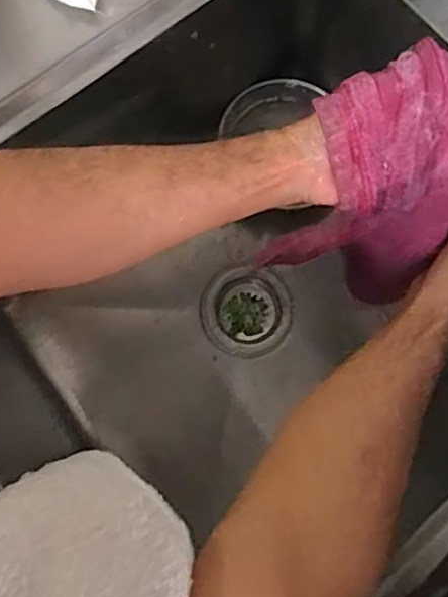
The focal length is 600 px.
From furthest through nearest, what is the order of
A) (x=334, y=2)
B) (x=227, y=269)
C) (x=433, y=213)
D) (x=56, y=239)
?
(x=227, y=269) > (x=334, y=2) > (x=433, y=213) > (x=56, y=239)

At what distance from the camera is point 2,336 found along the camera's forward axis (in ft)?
2.424

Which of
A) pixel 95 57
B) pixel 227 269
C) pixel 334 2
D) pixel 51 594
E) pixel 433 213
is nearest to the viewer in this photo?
pixel 51 594

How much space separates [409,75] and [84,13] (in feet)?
0.971

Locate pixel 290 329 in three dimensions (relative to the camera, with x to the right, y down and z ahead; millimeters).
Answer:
(84, 35, 783)

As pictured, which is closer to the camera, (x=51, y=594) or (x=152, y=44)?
(x=51, y=594)

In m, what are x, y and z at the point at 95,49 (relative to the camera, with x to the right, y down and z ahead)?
(-0.113, -0.218, 0.500)

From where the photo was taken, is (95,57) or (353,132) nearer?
(353,132)

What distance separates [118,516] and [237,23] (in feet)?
1.588

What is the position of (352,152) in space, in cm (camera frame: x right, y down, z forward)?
(8.5, -9.6, 38.7)

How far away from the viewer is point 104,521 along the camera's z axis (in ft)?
0.873

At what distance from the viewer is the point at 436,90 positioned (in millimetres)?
383

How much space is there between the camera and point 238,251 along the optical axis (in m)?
0.795

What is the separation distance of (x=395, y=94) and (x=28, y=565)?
0.323 metres

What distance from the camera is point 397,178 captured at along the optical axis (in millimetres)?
418

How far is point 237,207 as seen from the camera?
0.399 m

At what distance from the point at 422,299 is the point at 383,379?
82mm

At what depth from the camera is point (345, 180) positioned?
1.315 ft

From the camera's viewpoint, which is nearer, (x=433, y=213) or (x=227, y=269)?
(x=433, y=213)

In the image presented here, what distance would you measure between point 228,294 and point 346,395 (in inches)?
17.01

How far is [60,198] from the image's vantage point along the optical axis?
34.0cm

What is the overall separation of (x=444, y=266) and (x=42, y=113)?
353mm

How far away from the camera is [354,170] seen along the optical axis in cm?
39.9
